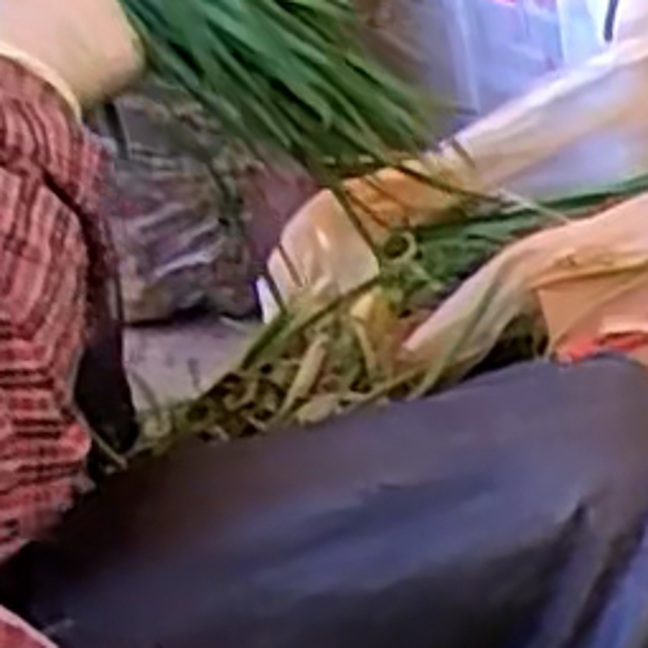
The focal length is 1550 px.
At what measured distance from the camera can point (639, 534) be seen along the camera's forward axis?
2.017 feet

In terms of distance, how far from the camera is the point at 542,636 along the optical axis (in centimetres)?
61.8

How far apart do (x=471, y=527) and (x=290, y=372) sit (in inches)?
22.68

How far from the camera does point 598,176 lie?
1.413m

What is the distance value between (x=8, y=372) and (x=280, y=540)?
128 mm

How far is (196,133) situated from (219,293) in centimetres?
16.6

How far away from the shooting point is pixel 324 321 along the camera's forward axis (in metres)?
1.176

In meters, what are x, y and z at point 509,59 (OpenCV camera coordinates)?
(0.186, -0.265, 1.558)

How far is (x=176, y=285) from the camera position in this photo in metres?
1.550

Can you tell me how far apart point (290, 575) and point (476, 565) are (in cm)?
7.5

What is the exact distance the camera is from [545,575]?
61.3 cm

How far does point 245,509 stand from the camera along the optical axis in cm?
63.2

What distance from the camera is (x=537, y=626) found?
617mm

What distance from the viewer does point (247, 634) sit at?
63.0 centimetres

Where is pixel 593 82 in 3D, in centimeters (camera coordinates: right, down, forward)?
(23.2, -20.8, 133.3)

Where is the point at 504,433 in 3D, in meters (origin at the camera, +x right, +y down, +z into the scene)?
(0.074, 0.045, 0.630)

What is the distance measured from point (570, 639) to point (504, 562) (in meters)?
0.043
